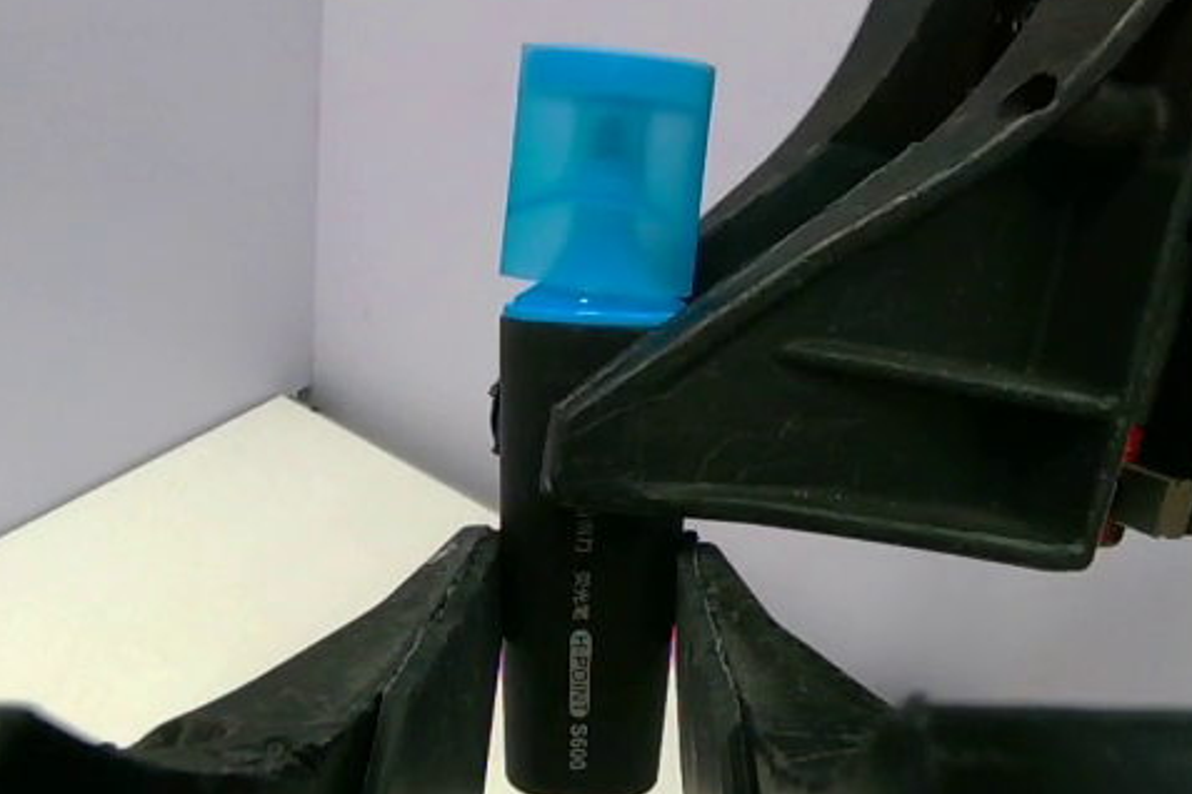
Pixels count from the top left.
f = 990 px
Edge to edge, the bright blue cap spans 2.6 cm.
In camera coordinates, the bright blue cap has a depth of 12.6 cm.
